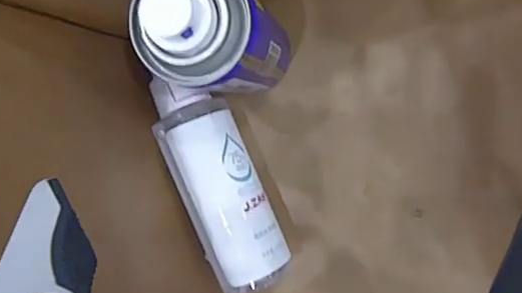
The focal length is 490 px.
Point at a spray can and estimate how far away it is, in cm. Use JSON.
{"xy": [197, 27], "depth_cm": 15.3}
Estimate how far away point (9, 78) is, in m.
0.150
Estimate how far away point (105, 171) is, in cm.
19.0
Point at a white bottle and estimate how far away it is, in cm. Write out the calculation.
Location: (201, 144)
Edge pixels: (180, 194), (252, 164)
Span in pixels = √((252 - 180)² + (194 - 164)²) = 78 px
Real span ≈ 3.6 cm
Distance from the camera = focal length · real span / span in pixels = 490 · 3.6 / 78 = 22.6 cm
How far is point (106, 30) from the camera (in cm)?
21.3
